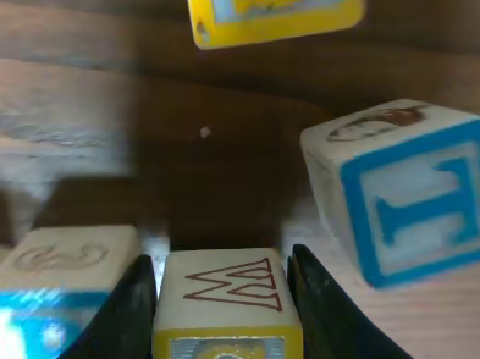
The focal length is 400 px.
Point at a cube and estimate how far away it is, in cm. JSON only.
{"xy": [402, 156], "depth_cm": 7.4}
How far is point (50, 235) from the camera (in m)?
0.104
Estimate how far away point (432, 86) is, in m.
0.103
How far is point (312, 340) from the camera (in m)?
0.074
